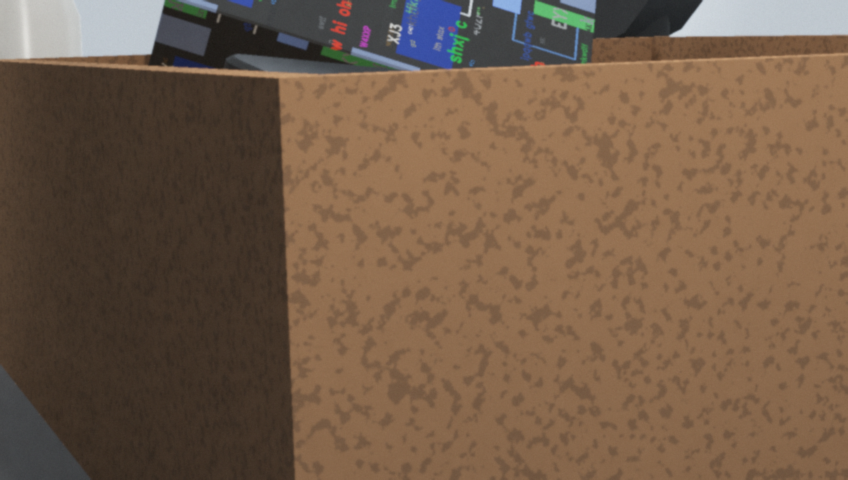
The point at (503,268) is at a depth of 30.6 cm.
The point at (534,450) is at a depth of 31.3 cm.
The point at (145,424) is at a depth of 41.3 cm.
The point at (543,364) is at a depth of 31.1 cm.
The point at (604,285) is at a depth of 31.4 cm.
The point at (602,28) is at a depth of 86.3 cm.
Along the camera's viewing axis, the point at (646,48) is 75.0 cm out.
The point at (604,285) and the point at (503,268) sit about 2.1 cm from each other.
